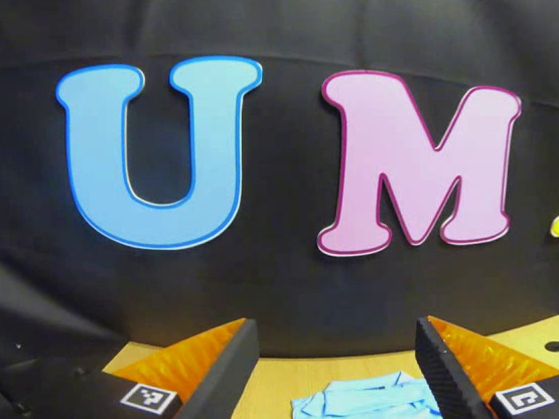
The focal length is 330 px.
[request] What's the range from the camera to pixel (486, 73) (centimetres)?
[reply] 40.3 cm
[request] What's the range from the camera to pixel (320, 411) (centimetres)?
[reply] 44.4 cm
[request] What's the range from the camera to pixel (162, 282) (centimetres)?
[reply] 52.7 cm
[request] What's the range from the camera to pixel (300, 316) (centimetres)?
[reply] 55.4 cm
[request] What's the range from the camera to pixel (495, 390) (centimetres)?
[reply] 6.4 cm
